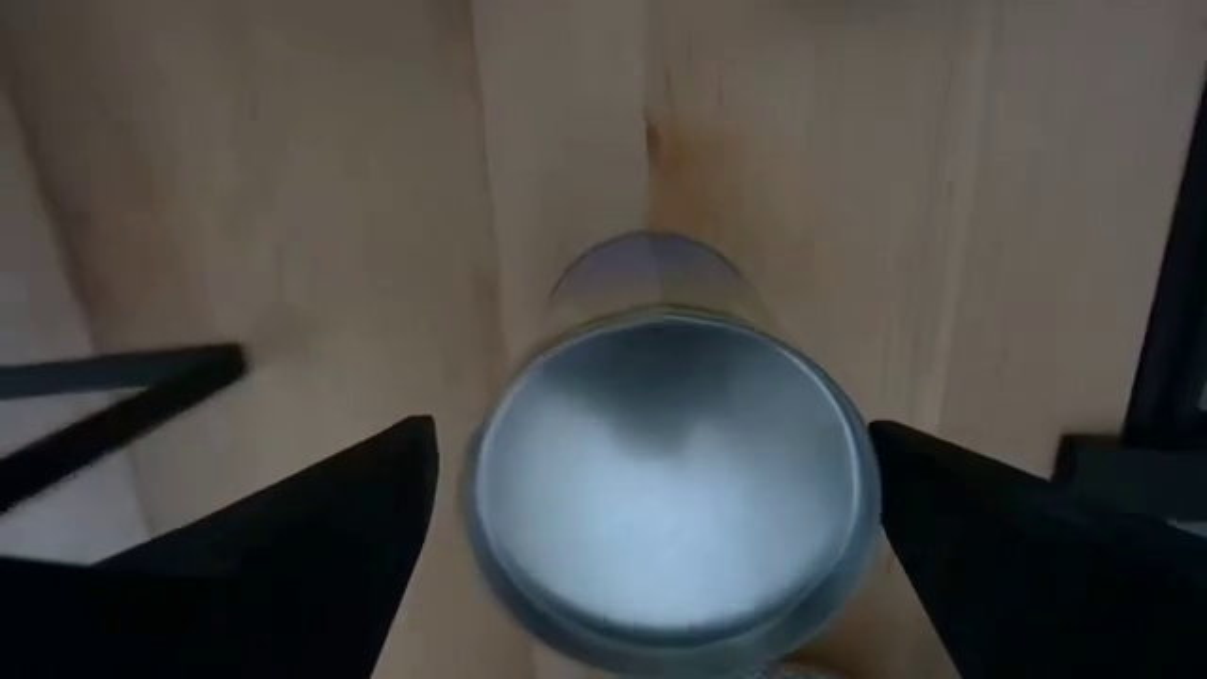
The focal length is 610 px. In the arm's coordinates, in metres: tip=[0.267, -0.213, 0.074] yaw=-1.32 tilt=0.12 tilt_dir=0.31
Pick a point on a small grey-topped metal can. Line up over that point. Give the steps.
Small grey-topped metal can: pixel (672, 480)
Spot straight below the gripper: (664, 451)
Error right in the image ≈ -0.001 m
Error up in the image ≈ 0.001 m
Image right, in the arm's axes = (cos(yaw), sin(yaw)) = (cos(-1.32), sin(-1.32)) = (0.248, -0.969)
Image up, in the arm's axes = (-sin(yaw), cos(yaw)) = (0.969, 0.248)
Move = error right × image right + error up × image up = -0.001 × (0.248, -0.969) + 0.001 × (0.969, 0.248) = (0.001, 0.001) m
New position = tip + move = (0.267, -0.213) + (0.001, 0.001) = (0.268, -0.212) m
Length of the move = √(0.001² + 0.001²) = 0.001 m
Already lined up (within 0.02 m)? 0.001 < 0.02, so yes
